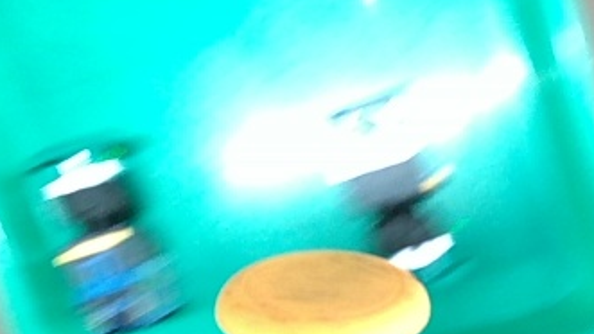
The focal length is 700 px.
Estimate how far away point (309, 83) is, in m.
0.288
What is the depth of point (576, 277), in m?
0.291
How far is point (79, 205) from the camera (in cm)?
27.0
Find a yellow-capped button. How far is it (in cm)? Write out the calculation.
Location: (320, 311)
Opposite edges: (216, 313), (429, 313)
Size in pixels = 429 - 216 = 213 px
Actual size ≈ 4.1 cm
Distance = focal length * actual size / size in pixels = 700 * 4.1 / 213 = 13.5 cm
